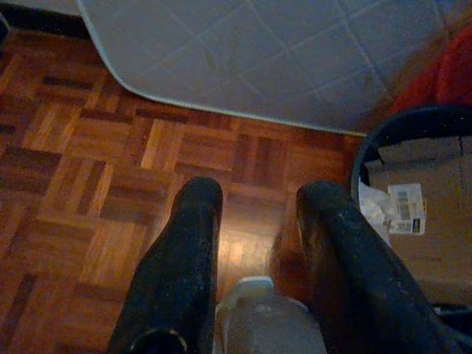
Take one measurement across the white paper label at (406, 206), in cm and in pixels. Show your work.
Actual size ~ 7.7 cm
Edges: (406, 184), (407, 234)
Size in the image = sqrt((407 - 406)**2 + (234 - 184)**2) = 50 px
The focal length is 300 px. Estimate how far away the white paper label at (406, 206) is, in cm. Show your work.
Distance from the camera = focal length * actual size / size in the image = 300 * 7.7 / 50 = 46.2 cm
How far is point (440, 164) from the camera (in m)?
0.443
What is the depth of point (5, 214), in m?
0.579
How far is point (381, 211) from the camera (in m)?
0.477
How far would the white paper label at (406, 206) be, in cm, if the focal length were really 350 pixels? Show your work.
Distance from the camera = focal length * actual size / size in the image = 350 * 7.7 / 50 = 53.9 cm
